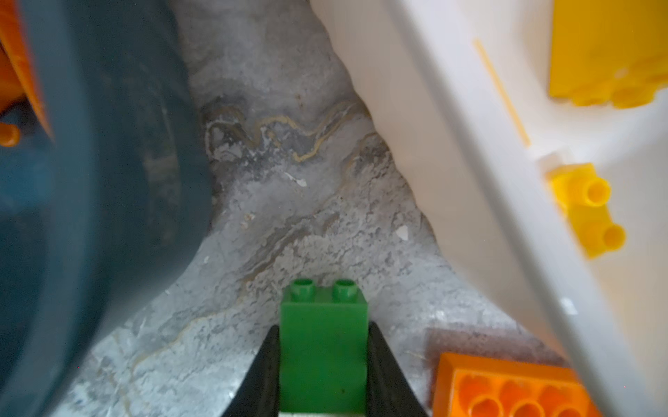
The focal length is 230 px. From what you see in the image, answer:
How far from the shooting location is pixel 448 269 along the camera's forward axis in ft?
0.322

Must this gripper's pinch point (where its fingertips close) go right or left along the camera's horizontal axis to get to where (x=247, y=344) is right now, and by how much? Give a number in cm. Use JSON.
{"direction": "left", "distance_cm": 2.8}

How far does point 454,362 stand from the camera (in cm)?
9.0

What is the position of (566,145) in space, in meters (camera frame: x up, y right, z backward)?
(0.022, 0.101, -0.094)

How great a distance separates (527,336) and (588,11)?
0.117 m

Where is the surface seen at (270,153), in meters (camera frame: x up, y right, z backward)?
(0.020, -0.020, -0.096)

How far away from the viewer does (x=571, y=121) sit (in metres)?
0.094

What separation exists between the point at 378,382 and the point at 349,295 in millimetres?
25

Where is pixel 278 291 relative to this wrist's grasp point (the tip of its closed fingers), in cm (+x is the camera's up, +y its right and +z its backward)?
(1.6, -1.6, -0.3)

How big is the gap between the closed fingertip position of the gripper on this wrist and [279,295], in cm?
2.1

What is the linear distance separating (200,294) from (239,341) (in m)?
0.025

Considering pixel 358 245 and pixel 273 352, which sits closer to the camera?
pixel 273 352

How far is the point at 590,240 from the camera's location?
0.080 meters

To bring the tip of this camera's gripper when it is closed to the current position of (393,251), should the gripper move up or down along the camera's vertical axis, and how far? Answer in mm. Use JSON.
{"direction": "up", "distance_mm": 32}

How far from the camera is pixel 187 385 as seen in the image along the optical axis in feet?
0.324

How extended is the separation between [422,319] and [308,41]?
118 mm

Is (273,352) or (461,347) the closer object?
(273,352)

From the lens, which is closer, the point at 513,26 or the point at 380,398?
the point at 380,398

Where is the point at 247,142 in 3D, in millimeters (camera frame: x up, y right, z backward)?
(24, -29, -96)

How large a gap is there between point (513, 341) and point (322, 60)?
136mm

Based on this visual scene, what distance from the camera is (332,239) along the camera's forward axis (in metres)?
0.097

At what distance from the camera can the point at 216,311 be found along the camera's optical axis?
3.84 inches

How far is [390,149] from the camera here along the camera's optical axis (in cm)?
9.4

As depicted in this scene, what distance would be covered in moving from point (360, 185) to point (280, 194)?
0.109 ft

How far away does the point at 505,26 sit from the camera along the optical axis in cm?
9.1
